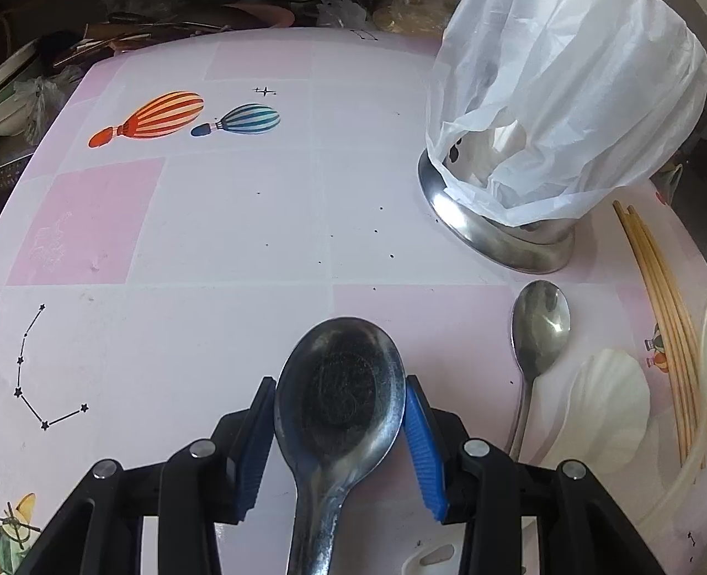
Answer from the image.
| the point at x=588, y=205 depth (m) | 0.117 |
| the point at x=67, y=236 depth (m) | 0.145 |
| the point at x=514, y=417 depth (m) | 0.136 |
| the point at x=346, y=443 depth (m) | 0.101 |
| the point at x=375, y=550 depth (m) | 0.099 |
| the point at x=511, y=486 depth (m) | 0.061 |
